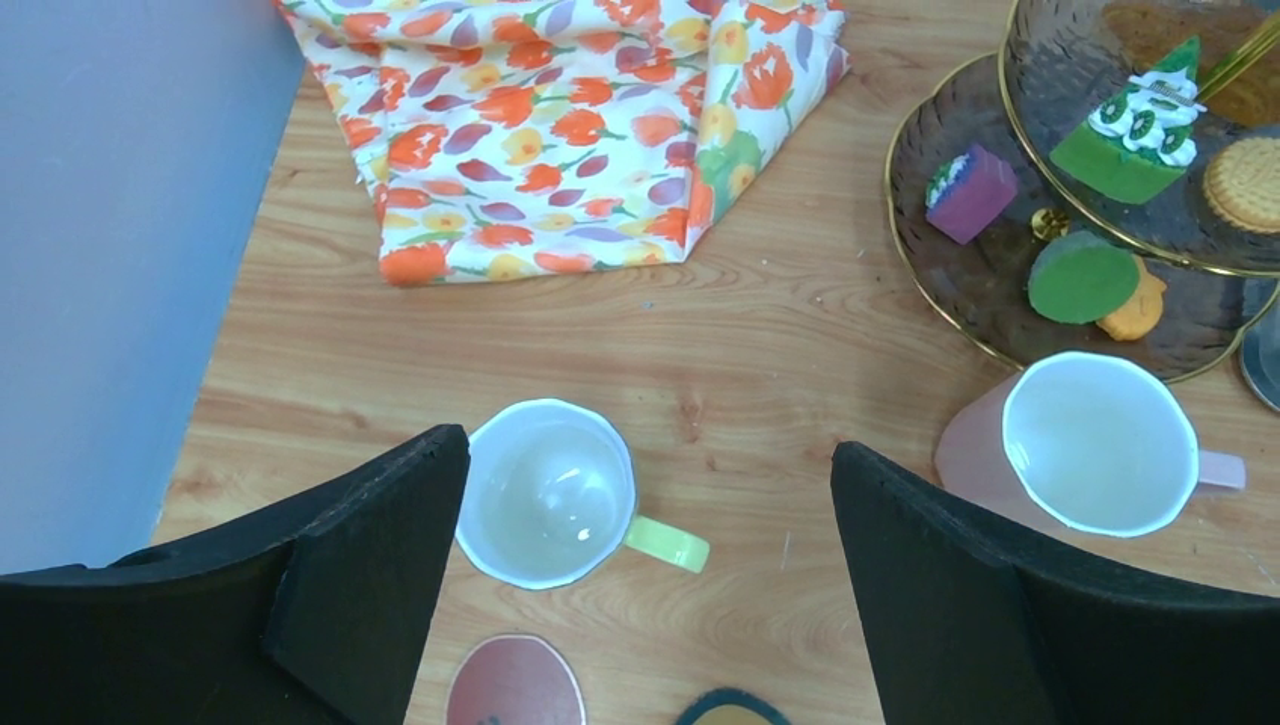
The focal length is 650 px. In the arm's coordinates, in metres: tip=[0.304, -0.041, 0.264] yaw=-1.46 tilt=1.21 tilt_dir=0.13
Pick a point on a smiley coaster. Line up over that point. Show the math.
Smiley coaster: at (513, 687)
Where the gripper would land: (664, 523)
Error right in the picture ~ -0.086 m
Error up in the picture ~ -0.081 m
Picture right, in the arm's axes = (cos(yaw), sin(yaw)) = (cos(-1.46), sin(-1.46)) = (0.111, -0.994)
Picture up, in the arm's axes = (-sin(yaw), cos(yaw)) = (0.994, 0.111)
Move = error right * picture right + error up * picture up = -0.086 * (0.111, -0.994) + (-0.081) * (0.994, 0.111) = (-0.090, 0.076) m
New position = tip + move = (0.304, -0.041) + (-0.090, 0.076) = (0.214, 0.035) m
Length of the move = sqrt((-0.090)**2 + 0.076**2) = 0.118 m
Lined up already (within 0.02 m)? 0.118 >= 0.02, so no
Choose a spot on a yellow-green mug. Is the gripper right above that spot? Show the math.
Yellow-green mug: at (548, 517)
Where the gripper would land: (664, 523)
Error right in the picture ~ -0.070 m
Error up in the picture ~ 0.012 m
Picture right, in the arm's axes = (cos(yaw), sin(yaw)) = (cos(-1.46), sin(-1.46)) = (0.111, -0.994)
Picture up, in the arm's axes = (-sin(yaw), cos(yaw)) = (0.994, 0.111)
Move = error right * picture right + error up * picture up = -0.070 * (0.111, -0.994) + 0.012 * (0.994, 0.111) = (0.004, 0.071) m
New position = tip + move = (0.304, -0.041) + (0.004, 0.071) = (0.308, 0.030) m
Length of the move = sqrt(0.004**2 + 0.071**2) = 0.071 m
Lined up (within 0.02 m)? 0.071 >= 0.02, so no
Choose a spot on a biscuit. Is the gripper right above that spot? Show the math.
Biscuit: at (1241, 177)
Where the gripper would land: (664, 523)
Error right in the picture ~ 0.268 m
Error up in the picture ~ 0.158 m
Picture right, in the arm's axes = (cos(yaw), sin(yaw)) = (cos(-1.46), sin(-1.46)) = (0.111, -0.994)
Picture up, in the arm's axes = (-sin(yaw), cos(yaw)) = (0.994, 0.111)
Move = error right * picture right + error up * picture up = 0.268 * (0.111, -0.994) + 0.158 * (0.994, 0.111) = (0.187, -0.249) m
New position = tip + move = (0.304, -0.041) + (0.187, -0.249) = (0.491, -0.290) m
Length of the move = sqrt(0.187**2 + (-0.249)**2) = 0.311 m
Lined up (within 0.02 m)? 0.311 >= 0.02, so no
